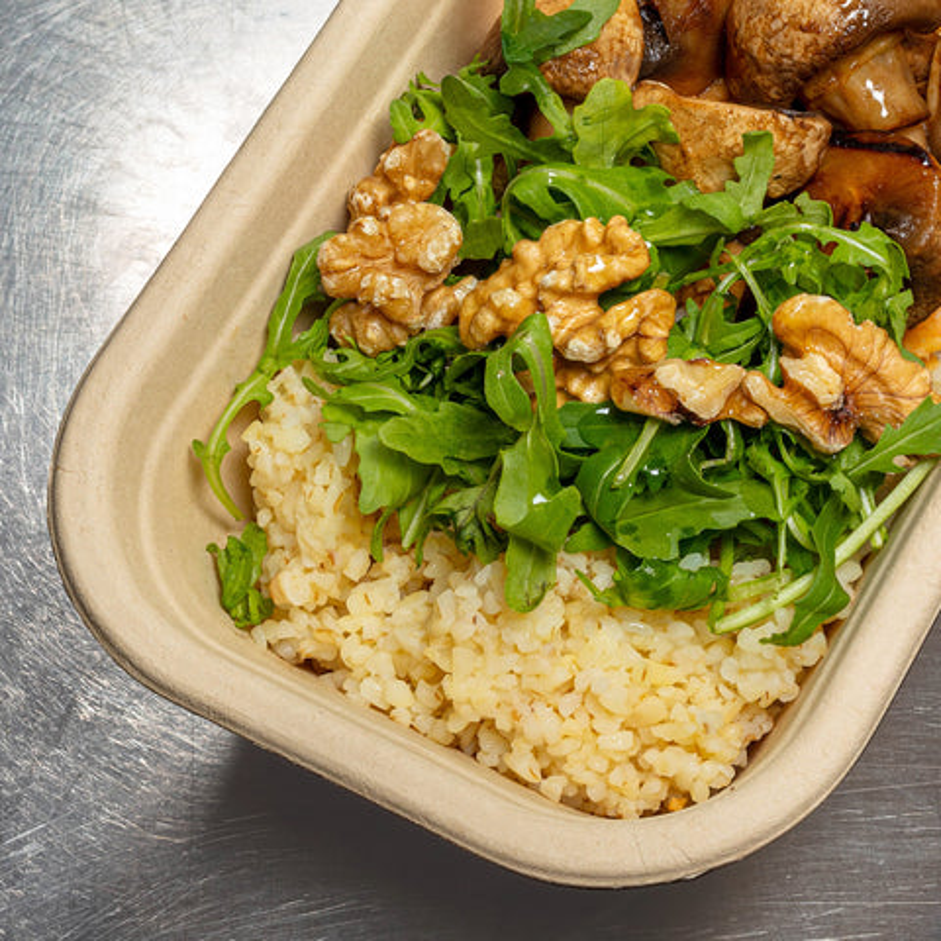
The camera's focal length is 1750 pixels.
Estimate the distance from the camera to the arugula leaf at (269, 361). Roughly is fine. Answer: roughly 32 centimeters
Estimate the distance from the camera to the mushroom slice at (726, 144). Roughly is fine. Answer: roughly 31 centimeters
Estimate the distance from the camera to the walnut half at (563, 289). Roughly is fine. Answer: roughly 30 centimeters
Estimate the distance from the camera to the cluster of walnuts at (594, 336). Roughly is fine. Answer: roughly 29 centimeters
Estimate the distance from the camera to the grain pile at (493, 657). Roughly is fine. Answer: roughly 30 centimeters
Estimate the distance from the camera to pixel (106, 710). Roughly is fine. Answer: roughly 38 centimeters
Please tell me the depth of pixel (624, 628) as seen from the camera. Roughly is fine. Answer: roughly 30 centimeters
